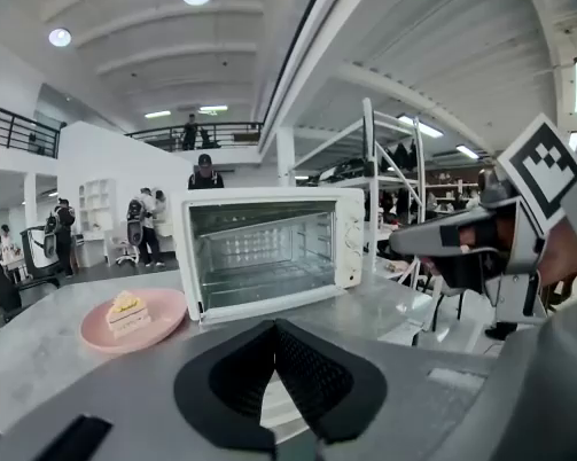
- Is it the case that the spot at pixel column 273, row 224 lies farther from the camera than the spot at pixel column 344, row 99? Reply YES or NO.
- NO
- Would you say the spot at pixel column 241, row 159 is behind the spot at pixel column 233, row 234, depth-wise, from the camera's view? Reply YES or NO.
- YES
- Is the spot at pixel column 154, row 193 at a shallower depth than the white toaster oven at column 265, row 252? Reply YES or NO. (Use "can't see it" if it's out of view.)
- NO
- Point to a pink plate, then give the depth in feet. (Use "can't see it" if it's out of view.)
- column 165, row 312, 1 foot
